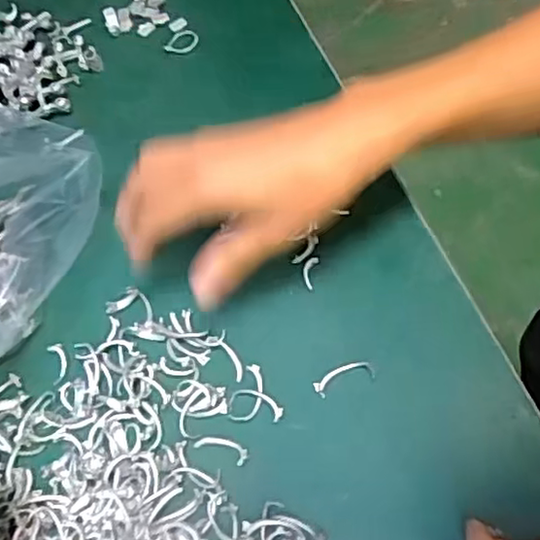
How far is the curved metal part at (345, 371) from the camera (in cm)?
34.2
